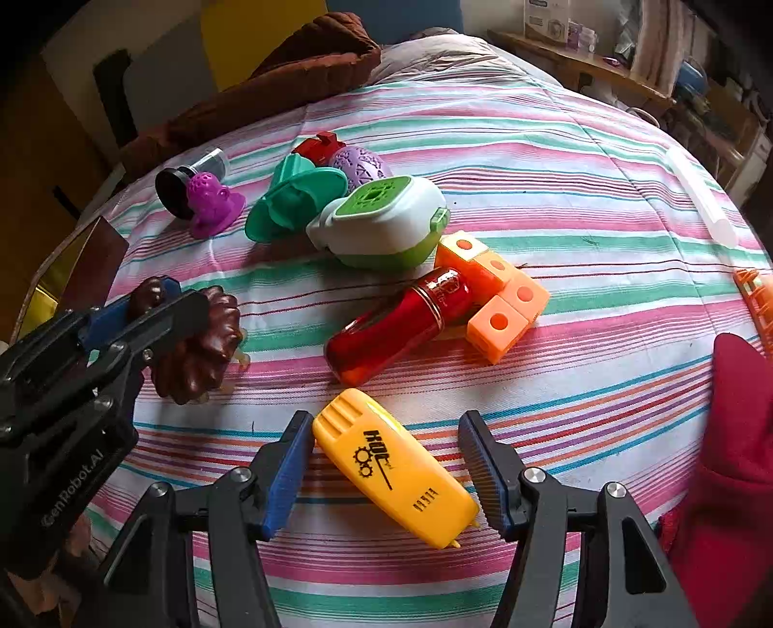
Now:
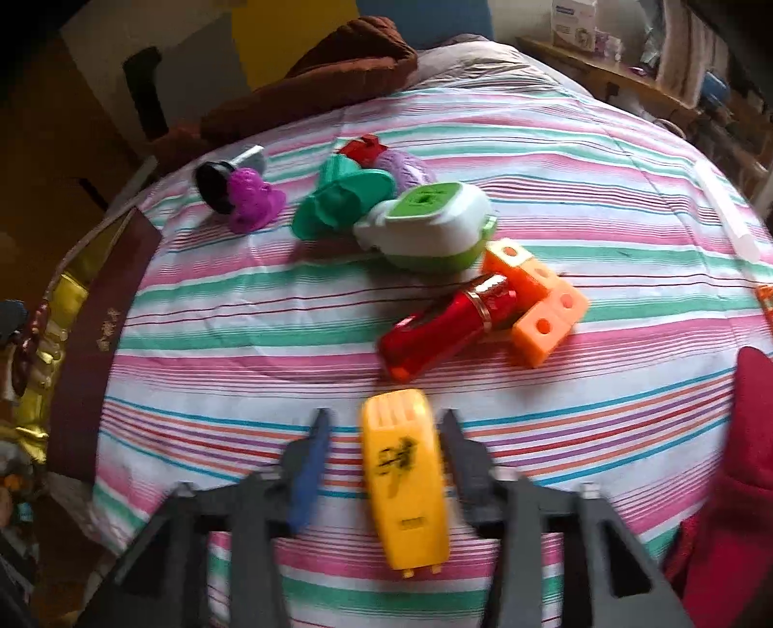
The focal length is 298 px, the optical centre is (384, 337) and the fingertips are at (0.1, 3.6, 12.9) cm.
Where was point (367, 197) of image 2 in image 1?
[321, 196]
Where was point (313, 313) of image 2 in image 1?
[267, 318]
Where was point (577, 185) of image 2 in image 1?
[541, 174]
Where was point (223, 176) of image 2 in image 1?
[182, 182]
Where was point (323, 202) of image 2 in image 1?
[276, 203]
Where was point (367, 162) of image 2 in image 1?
[323, 160]
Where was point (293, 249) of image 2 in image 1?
[249, 253]
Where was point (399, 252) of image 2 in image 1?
[348, 251]
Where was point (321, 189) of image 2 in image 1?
[273, 190]
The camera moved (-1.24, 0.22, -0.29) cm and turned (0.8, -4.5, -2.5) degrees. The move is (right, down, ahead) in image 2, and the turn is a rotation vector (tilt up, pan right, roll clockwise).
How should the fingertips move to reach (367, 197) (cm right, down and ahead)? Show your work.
Match in image 1: (321, 196)
Lens distortion: too large to triangulate
Depth by eye ≈ 17.5 cm
Right of the camera ≈ -1.1 cm
Down from the camera ≈ -8.9 cm
From the fingertips = (right, down, depth) - fingertips = (-1.1, -8.9, 17.5) - (0.1, 3.6, 12.9) = (-1.2, -12.5, 4.6) cm
Between the fingers? no
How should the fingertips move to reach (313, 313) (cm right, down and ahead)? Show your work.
Match in image 1: (267, 318)
Lens distortion: too large to triangulate
Depth by eye ≈ 16.9 cm
Right of the camera ≈ -4.2 cm
Down from the camera ≈ -1.4 cm
From the fingertips = (right, down, depth) - fingertips = (-4.2, -1.4, 16.9) - (0.1, 3.6, 12.9) = (-4.3, -5.0, 4.0) cm
Between the fingers? no
